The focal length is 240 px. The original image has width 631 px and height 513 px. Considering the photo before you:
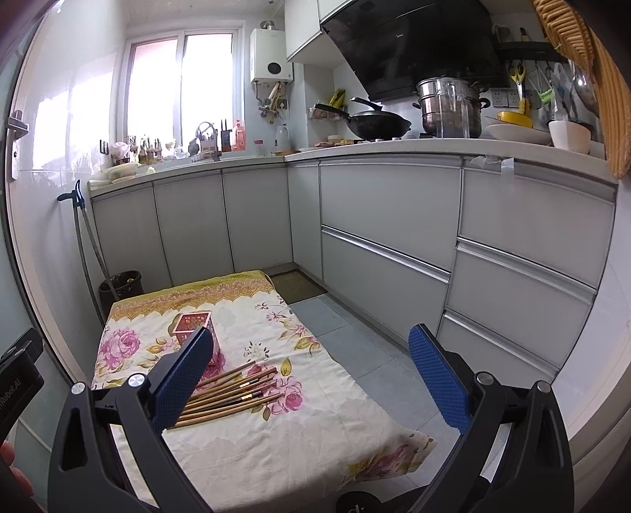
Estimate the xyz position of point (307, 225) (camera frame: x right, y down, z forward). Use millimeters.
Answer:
(-22, -200, 1338)

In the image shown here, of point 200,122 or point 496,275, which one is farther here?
point 200,122

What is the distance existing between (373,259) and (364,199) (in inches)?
9.06

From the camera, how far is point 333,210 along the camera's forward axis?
108.3 centimetres

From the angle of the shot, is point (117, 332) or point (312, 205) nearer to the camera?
point (117, 332)

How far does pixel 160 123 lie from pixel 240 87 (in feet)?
2.367

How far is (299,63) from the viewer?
1395 mm

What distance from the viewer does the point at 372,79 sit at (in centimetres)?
109.7

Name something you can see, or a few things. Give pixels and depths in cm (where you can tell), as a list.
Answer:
- floral cloth (276, 434): 31.9 cm
- pink perforated square holder (193, 327)

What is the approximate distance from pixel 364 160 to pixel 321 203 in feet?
1.257

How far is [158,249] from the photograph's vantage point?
1.178 m

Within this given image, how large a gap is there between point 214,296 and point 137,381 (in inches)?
29.37

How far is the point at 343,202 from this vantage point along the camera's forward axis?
1003 millimetres

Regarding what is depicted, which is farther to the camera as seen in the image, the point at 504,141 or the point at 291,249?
the point at 291,249

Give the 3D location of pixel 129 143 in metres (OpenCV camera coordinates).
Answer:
(-1.396, -0.908, 1.311)

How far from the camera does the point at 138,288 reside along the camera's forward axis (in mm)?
976

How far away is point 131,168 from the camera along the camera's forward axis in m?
1.124

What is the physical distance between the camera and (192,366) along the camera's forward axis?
86 millimetres
